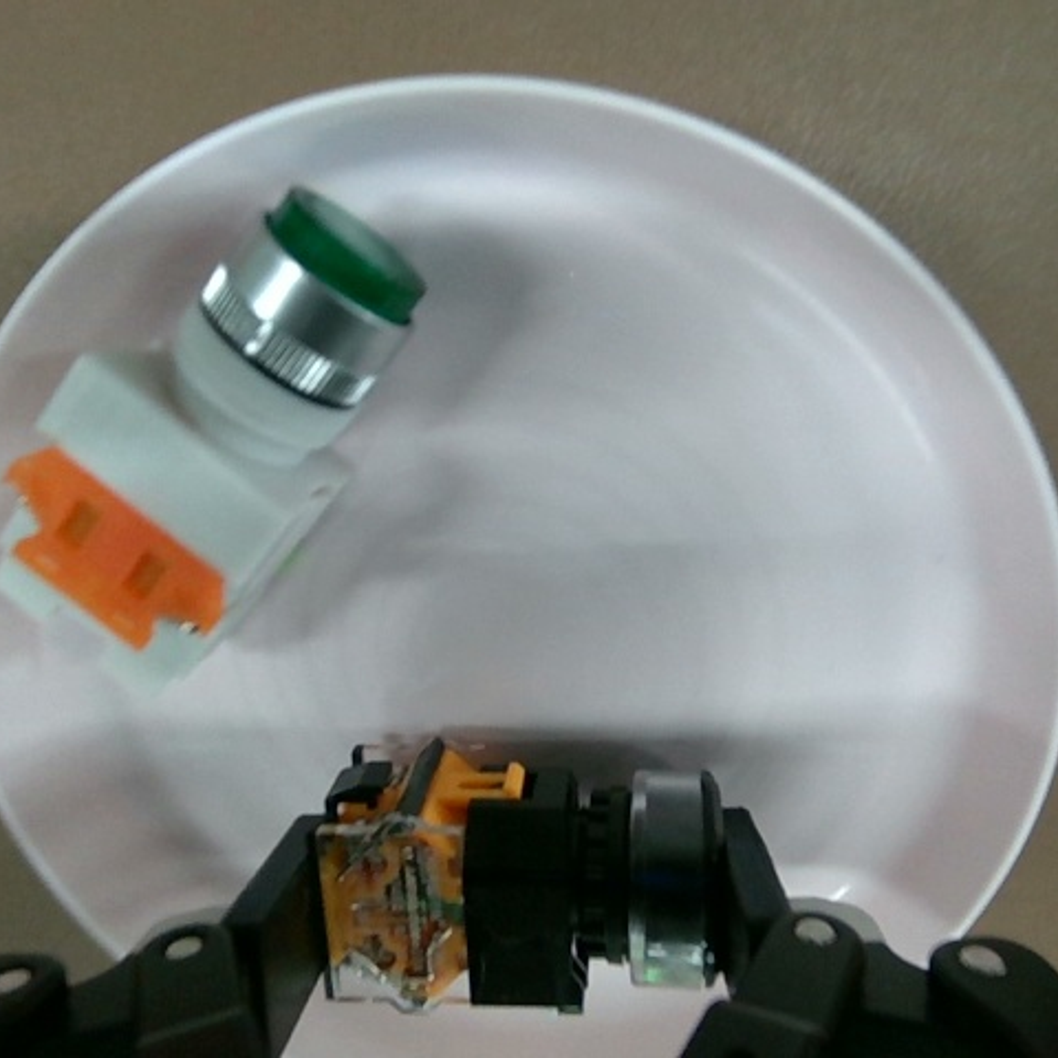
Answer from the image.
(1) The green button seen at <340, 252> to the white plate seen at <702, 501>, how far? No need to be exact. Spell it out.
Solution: three inches
